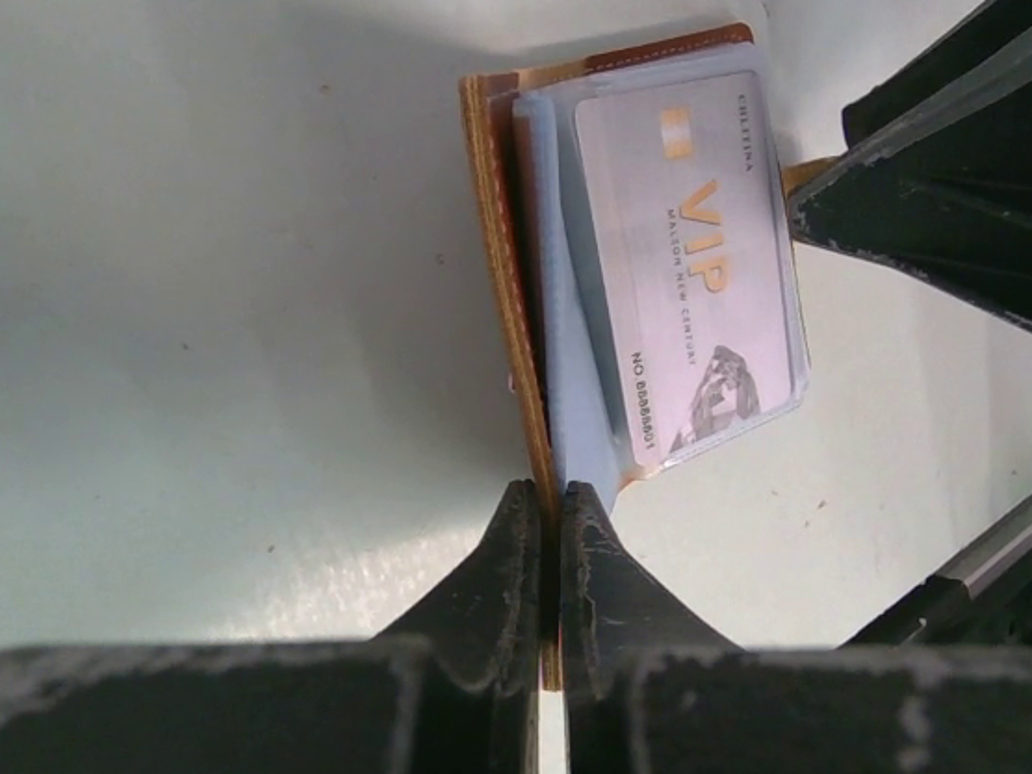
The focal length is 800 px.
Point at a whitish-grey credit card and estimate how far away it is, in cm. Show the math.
Location: (676, 145)
Opposite edges: (666, 86), (724, 430)
Apparent size = √((724 − 666)² + (430 − 86)²) = 349 px
Actual size ≈ 8.3 cm
Distance from the camera = focal length × actual size / apparent size = 800 × 8.3 / 349 = 19.0 cm
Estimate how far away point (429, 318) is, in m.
0.176
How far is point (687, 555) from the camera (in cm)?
23.1
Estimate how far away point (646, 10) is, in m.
0.201
